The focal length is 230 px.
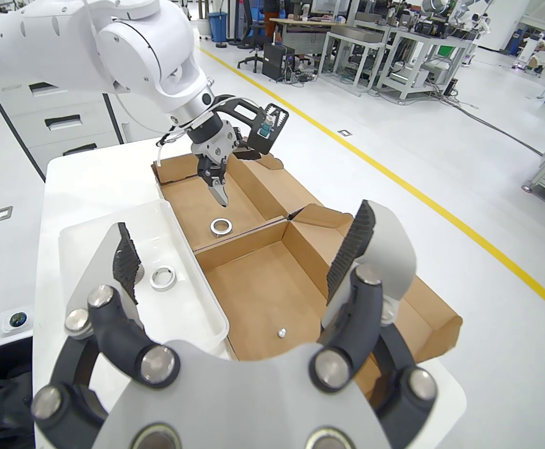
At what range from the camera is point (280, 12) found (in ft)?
11.709

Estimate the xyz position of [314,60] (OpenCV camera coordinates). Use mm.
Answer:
(717, -2806, 3803)

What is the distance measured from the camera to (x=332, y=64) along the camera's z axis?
3.880m

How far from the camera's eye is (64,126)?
2.763 ft

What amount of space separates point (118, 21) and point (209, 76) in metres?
3.666

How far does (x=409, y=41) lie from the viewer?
3166 millimetres

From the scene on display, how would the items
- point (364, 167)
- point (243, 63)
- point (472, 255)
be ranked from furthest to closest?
1. point (243, 63)
2. point (364, 167)
3. point (472, 255)

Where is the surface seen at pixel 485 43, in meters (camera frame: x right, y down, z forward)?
(5.655, -4.721, 5.725)

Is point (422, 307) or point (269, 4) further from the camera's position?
point (269, 4)

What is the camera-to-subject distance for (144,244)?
0.486m

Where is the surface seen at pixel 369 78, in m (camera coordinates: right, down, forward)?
(1.538, -2.333, 3.635)

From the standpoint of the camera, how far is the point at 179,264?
0.468 meters

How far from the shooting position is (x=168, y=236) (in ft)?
1.668

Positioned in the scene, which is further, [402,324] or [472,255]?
[472,255]

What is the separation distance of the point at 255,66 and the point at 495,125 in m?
3.589

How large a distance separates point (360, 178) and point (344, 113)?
1.296 metres

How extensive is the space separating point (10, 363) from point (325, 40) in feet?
15.149

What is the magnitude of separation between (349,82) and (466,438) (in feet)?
13.351

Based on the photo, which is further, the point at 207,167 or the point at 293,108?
the point at 293,108

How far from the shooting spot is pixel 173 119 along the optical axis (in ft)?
0.983

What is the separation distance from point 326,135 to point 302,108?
0.671 metres

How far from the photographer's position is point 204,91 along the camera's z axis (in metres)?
0.293

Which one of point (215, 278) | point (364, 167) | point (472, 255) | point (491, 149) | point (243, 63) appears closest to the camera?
point (215, 278)
